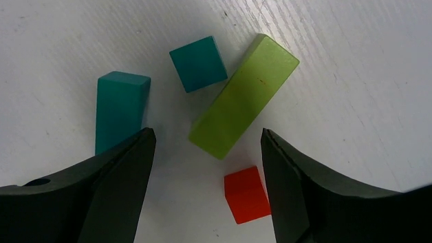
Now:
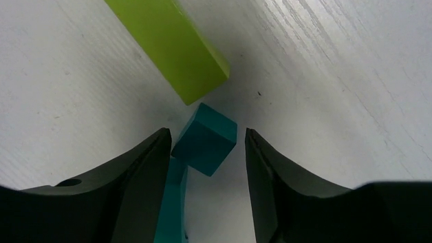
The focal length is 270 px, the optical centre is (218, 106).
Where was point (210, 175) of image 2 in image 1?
moved
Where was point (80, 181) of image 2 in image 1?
on the gripper
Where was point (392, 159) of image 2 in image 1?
[340, 92]
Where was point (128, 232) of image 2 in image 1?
on the gripper
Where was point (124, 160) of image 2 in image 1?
on the gripper
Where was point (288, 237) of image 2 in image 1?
on the gripper
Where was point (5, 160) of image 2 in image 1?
out of view
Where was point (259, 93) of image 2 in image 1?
[225, 12]
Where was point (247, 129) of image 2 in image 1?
on the gripper
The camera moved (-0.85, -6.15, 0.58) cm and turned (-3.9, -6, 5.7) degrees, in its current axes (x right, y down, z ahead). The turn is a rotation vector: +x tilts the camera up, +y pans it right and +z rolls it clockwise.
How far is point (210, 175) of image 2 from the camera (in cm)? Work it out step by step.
Same point in image 1: it moved, so can't triangulate
Depth by eye ≈ 14.6 cm
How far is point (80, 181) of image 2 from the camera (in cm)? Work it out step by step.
Same point in image 1: it moves with the camera, so can't triangulate
Depth by eye ≈ 7.7 cm
